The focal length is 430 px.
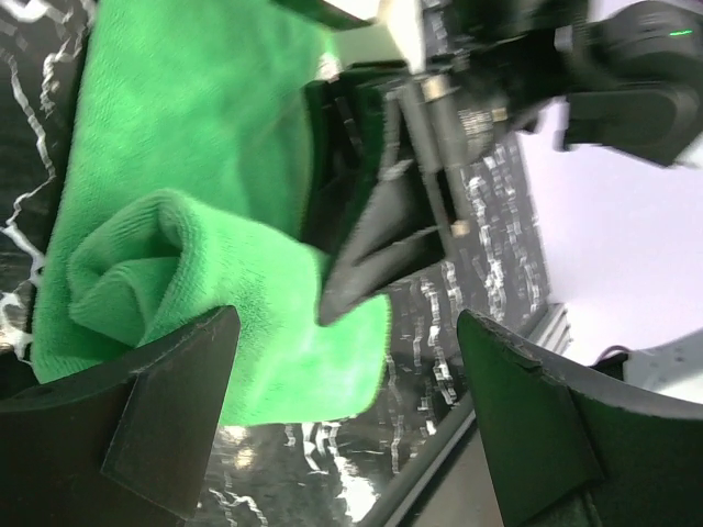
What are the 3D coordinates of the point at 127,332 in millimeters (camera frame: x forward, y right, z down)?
(149, -79, 23)

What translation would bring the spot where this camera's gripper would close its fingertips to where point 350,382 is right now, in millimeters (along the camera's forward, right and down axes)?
(77, 1, 42)

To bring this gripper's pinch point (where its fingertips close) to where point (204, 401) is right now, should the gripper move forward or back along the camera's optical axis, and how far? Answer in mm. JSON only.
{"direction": "back", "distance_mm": 29}

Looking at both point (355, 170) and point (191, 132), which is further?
point (355, 170)

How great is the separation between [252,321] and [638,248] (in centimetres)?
77.1

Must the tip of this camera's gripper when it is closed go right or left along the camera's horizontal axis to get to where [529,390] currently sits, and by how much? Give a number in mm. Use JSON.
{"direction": "right", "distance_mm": 42}

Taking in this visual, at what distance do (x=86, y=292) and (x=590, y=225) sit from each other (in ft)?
2.61

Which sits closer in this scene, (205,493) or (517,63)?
(205,493)

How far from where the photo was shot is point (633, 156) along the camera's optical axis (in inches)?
9.06

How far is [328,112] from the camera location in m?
0.23

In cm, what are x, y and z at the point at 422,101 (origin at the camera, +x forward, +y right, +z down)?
(18.7, 3.0, -7.3)

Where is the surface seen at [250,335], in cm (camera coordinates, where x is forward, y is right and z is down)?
(15.8, -3.8, 2.5)

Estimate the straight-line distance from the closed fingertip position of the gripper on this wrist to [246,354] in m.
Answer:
0.04

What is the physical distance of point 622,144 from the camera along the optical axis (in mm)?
225

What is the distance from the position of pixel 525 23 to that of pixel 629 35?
5.2 centimetres

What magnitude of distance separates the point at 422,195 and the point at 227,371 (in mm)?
124

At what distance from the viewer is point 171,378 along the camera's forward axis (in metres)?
0.10

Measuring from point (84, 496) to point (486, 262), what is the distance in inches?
19.95

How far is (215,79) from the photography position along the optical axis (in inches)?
9.14

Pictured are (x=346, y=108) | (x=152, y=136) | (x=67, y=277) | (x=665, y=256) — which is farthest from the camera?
(x=665, y=256)

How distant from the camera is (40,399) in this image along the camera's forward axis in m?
0.07

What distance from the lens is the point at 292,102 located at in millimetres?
277

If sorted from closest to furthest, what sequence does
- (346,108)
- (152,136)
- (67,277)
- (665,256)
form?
1. (67,277)
2. (152,136)
3. (346,108)
4. (665,256)

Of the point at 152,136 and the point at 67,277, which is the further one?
the point at 152,136

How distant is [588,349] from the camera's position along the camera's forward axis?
0.81 metres

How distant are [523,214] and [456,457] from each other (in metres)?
0.43

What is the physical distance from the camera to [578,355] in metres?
0.82
